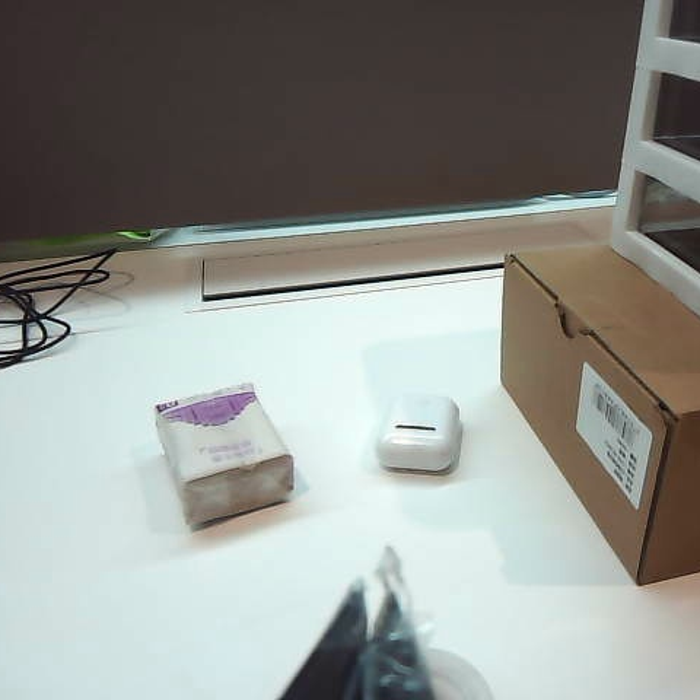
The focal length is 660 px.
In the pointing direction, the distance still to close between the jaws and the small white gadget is 21.6 centimetres.
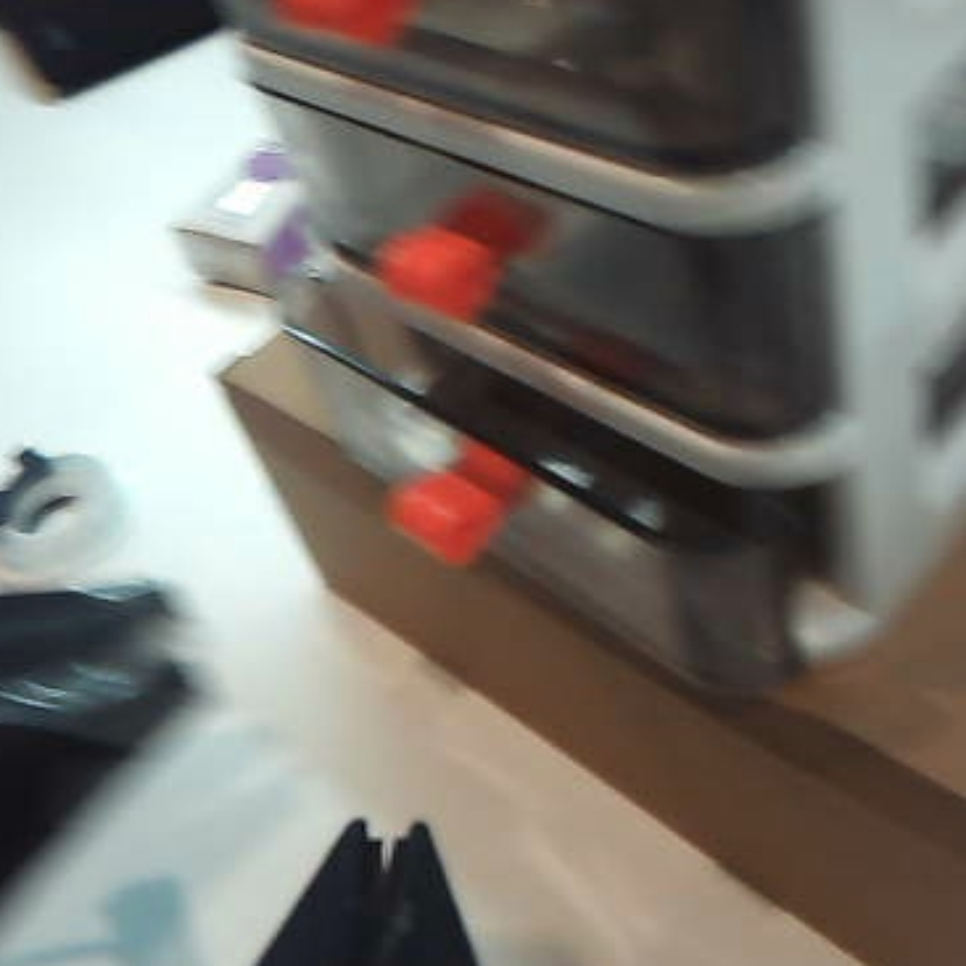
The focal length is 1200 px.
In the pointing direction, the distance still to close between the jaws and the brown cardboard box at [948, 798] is 8.0 centimetres.
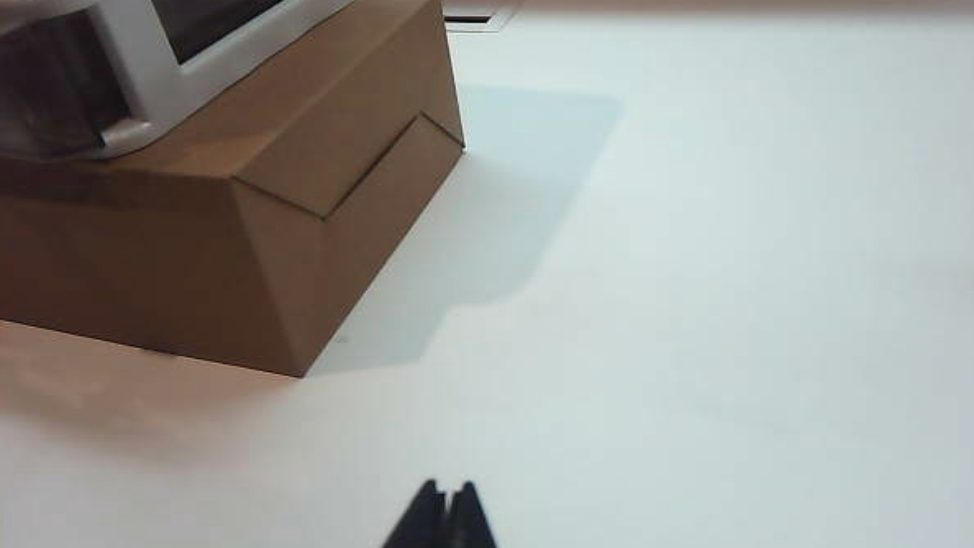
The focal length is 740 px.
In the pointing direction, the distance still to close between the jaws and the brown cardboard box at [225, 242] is 14.9 centimetres.
